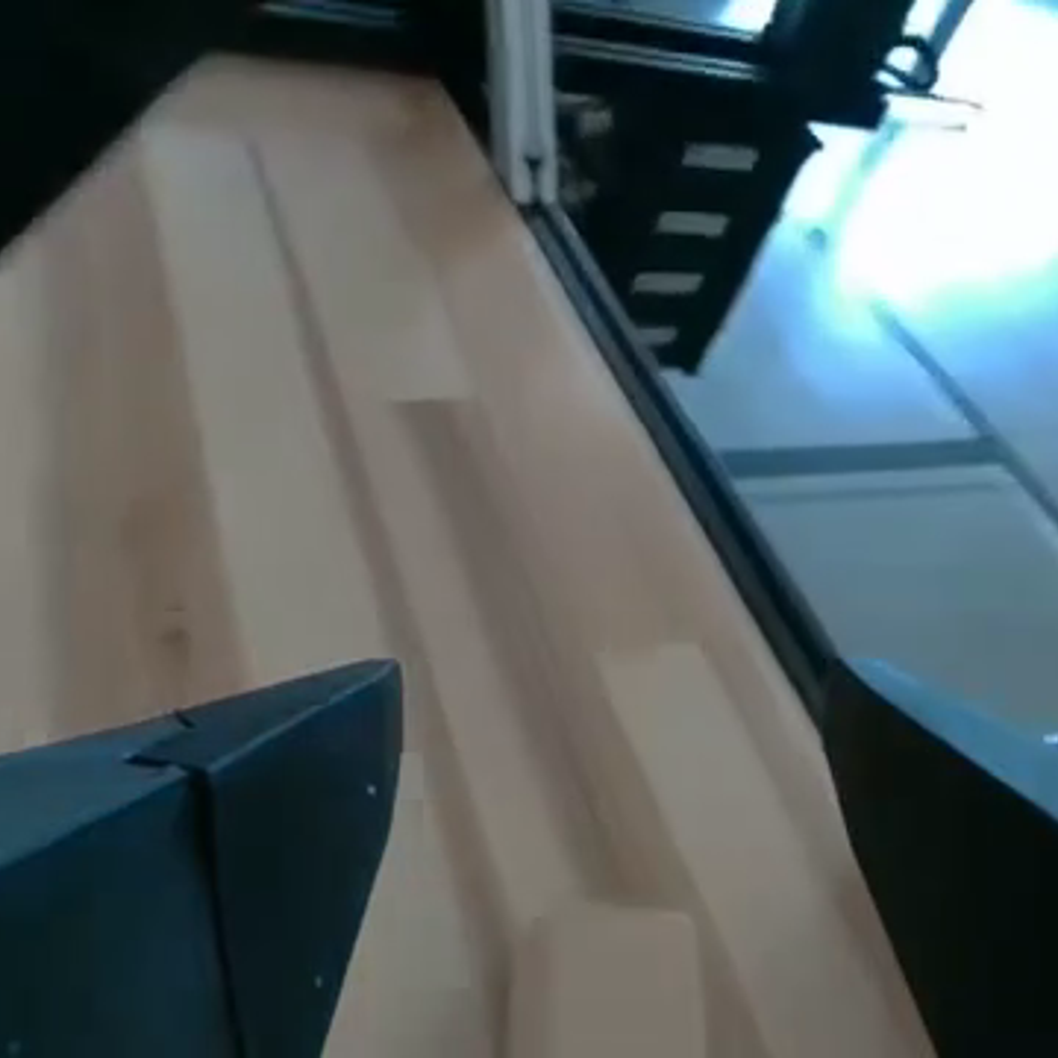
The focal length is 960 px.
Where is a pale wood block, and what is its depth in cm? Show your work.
Pixel: (606, 983)
Edge pixels: (512, 981), (700, 981)
Size in the image = 700 - 512 = 188 px
True size ~ 4.0 cm
Depth = focal length * true size / size in the image = 960 * 4.0 / 188 = 20.4 cm
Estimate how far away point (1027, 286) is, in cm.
257.1
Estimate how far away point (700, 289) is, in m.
0.613
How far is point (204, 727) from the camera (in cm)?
7.5
